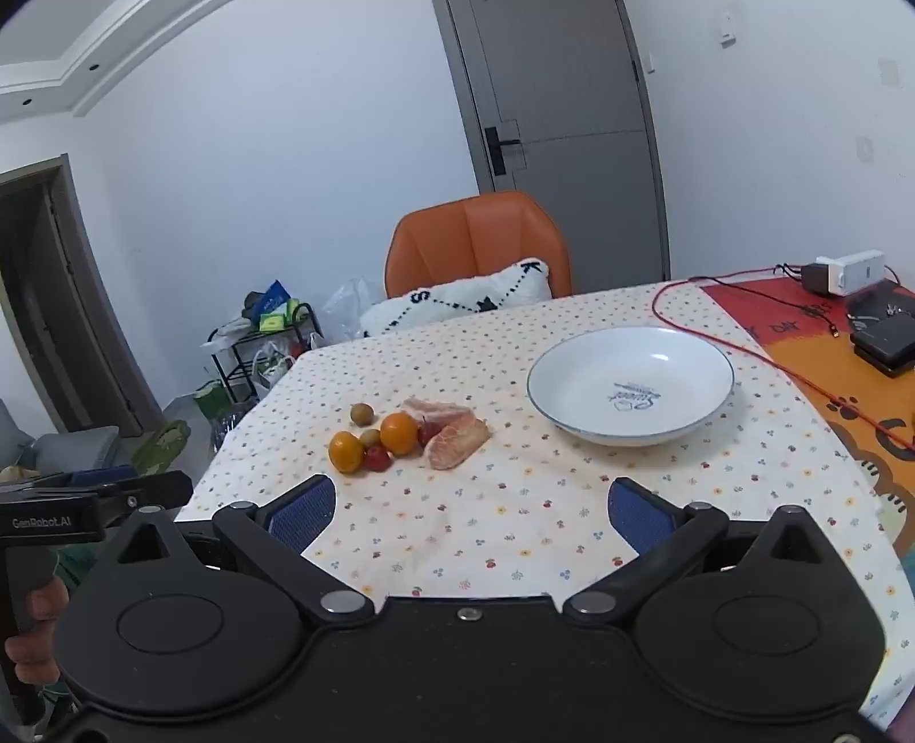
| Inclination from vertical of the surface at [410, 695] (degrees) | 67 degrees |
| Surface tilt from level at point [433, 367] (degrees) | 0 degrees |
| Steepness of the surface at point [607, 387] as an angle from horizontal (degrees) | 3 degrees |
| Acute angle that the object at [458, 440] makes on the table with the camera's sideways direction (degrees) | 41 degrees |
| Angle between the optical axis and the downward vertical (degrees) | 64 degrees |
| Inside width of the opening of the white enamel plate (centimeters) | 19 cm |
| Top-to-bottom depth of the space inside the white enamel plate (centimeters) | 3 cm |
